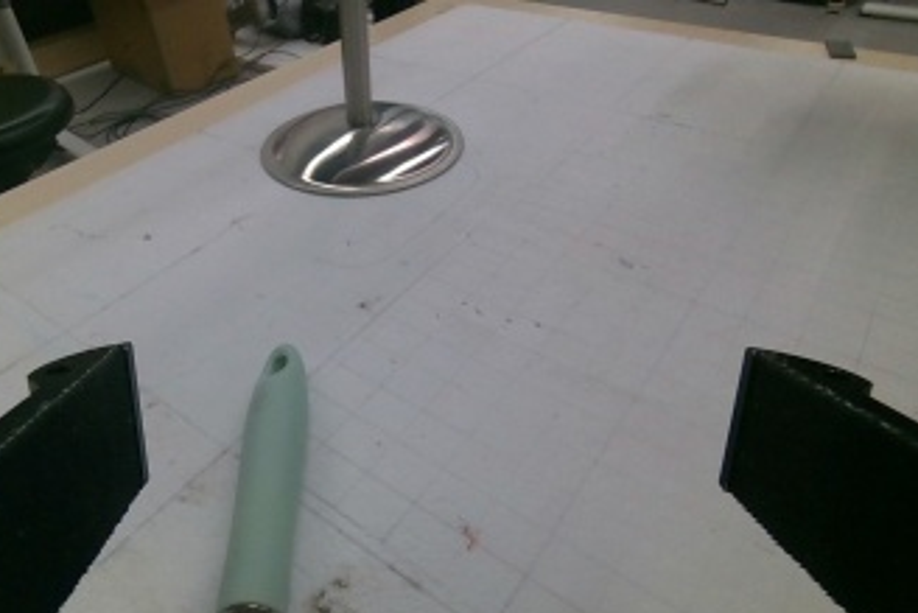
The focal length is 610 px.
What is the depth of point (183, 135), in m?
0.489
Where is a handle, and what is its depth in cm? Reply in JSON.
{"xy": [264, 491], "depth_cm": 21.8}
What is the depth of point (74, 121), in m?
2.083
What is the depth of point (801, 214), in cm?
35.9
